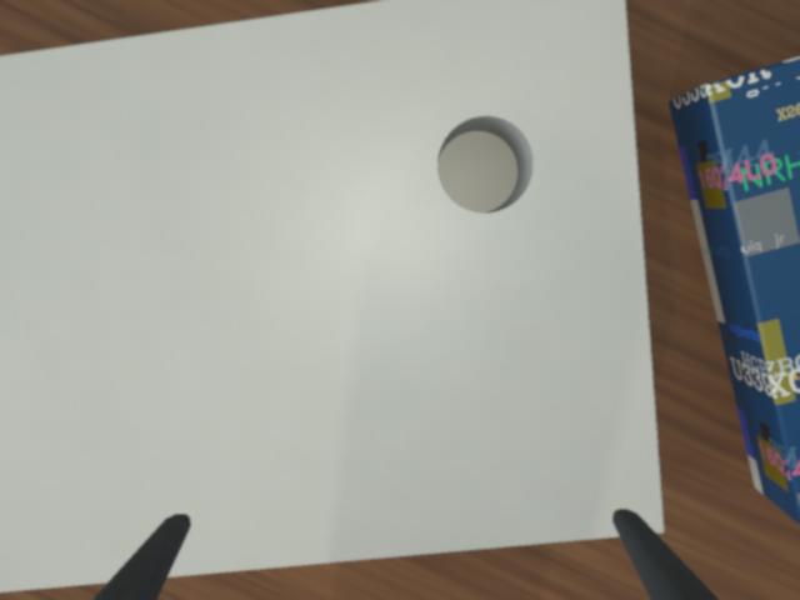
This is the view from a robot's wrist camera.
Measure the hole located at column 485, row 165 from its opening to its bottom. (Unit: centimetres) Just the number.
3
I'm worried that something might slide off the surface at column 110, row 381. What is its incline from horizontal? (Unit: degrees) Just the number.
0
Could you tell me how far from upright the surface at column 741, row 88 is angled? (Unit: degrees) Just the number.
90
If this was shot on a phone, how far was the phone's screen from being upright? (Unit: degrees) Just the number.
82
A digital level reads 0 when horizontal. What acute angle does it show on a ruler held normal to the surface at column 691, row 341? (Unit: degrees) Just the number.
90
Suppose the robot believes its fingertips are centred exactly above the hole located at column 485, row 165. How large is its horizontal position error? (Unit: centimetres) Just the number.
7
